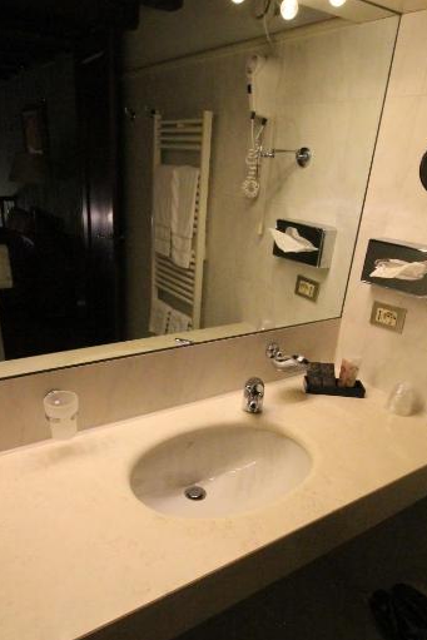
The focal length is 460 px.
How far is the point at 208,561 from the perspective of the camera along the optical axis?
76cm

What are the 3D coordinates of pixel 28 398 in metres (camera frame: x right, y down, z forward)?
(-0.44, 0.19, 1.04)

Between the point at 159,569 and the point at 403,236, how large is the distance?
1.14 metres

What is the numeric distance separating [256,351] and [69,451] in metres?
0.66

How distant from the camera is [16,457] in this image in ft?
3.33

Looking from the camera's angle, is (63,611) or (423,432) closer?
(63,611)

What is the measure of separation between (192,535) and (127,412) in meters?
0.46

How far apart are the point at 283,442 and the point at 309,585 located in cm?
83

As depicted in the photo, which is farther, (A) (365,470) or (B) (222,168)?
(B) (222,168)

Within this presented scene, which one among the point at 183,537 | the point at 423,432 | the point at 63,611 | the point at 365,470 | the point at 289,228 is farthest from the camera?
the point at 289,228

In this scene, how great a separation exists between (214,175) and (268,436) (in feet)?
2.57

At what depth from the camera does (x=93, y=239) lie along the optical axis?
1203 millimetres

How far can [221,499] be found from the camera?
1190 millimetres

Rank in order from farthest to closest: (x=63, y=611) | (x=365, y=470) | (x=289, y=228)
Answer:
(x=289, y=228) → (x=365, y=470) → (x=63, y=611)

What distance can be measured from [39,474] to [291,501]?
0.56m

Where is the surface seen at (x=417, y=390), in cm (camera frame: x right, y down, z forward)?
(62, 22, 139)

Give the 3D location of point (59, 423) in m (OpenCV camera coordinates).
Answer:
(-0.37, 0.25, 1.06)

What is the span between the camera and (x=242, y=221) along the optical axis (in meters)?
1.49

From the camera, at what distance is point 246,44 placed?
1.38 meters

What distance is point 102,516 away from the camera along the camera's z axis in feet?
2.79

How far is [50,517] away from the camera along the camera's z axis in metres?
0.84

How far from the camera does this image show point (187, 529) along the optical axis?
830mm
